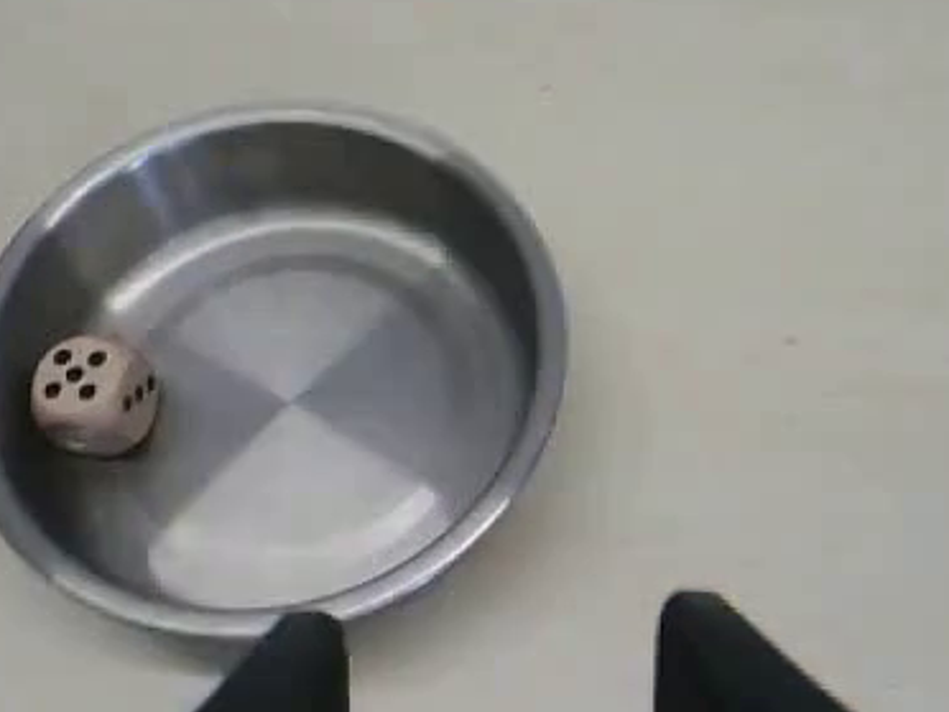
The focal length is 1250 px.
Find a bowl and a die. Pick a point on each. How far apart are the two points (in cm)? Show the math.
Bowl: at (338, 297), depth ≈ 42.4 cm
Die: at (93, 389), depth ≈ 39.0 cm
Difference across the image ≈ 7.9 cm
Depth difference = 42.4 − 39.0 = 3.4 cm
Straight-line distance = √(difference across the image² + depth difference²) = √(7.9² + 3.4²) = 8.6 cm
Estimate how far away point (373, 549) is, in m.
0.379
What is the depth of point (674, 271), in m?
0.420
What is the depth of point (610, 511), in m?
0.382
